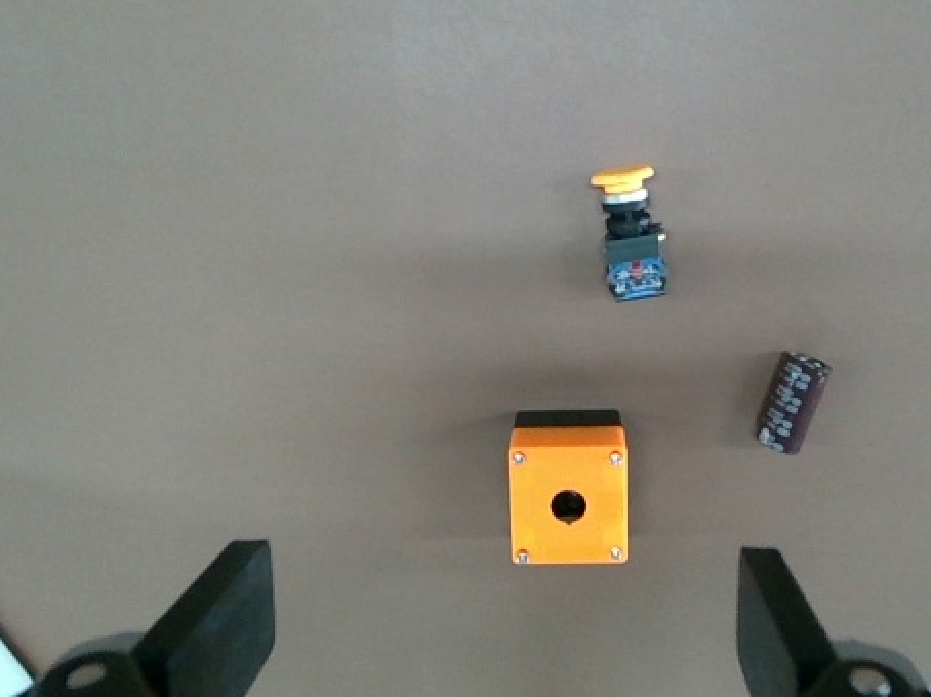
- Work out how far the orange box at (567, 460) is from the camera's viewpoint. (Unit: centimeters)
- 47.9 centimeters
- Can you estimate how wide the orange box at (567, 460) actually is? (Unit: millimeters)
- 71 millimeters
